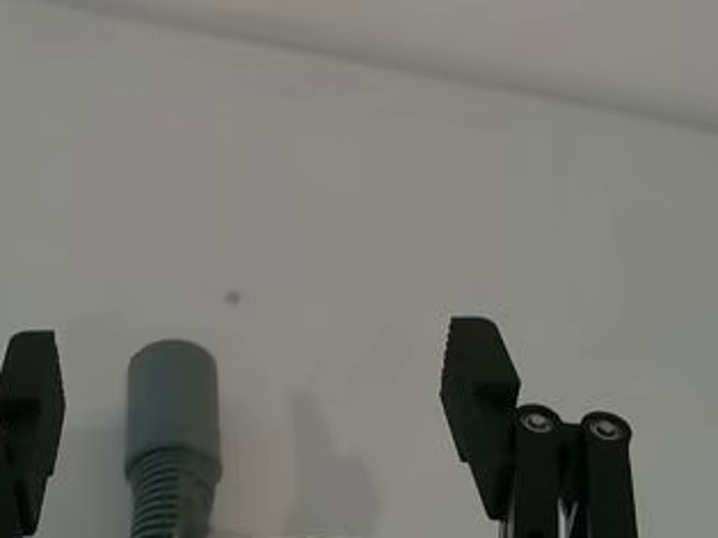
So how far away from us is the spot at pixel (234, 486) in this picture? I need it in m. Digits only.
0.273
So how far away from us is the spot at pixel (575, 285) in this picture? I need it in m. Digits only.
0.352
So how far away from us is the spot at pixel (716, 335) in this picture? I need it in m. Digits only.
0.344
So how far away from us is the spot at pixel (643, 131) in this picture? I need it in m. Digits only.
0.423
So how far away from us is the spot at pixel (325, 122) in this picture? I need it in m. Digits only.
0.398
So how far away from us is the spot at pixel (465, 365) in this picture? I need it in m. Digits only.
0.172
